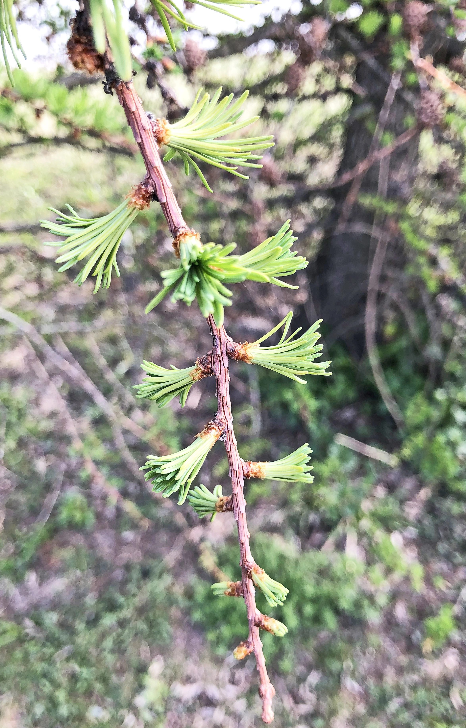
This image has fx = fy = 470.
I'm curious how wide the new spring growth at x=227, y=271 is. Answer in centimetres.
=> 1.8 centimetres
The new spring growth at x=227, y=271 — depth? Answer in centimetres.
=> 10.9 centimetres
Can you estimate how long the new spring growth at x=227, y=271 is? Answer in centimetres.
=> 3.6 centimetres
